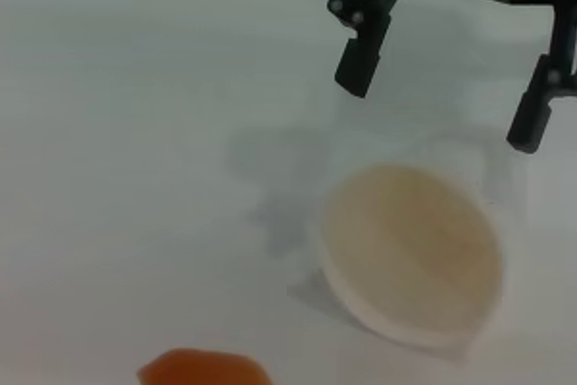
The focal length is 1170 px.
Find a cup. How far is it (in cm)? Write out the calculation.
Location: (420, 253)
Edges: (326, 198), (492, 309)
Size in the image = sqrt((492 - 326)^2 + (309 - 198)^2) = 200 px
Physical size ≈ 7.7 cm
Distance from the camera = focal length * physical size / size in the image = 1170 * 7.7 / 200 = 45.0 cm
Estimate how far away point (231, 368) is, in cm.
41.8
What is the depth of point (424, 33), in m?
0.690
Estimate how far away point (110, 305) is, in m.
0.448
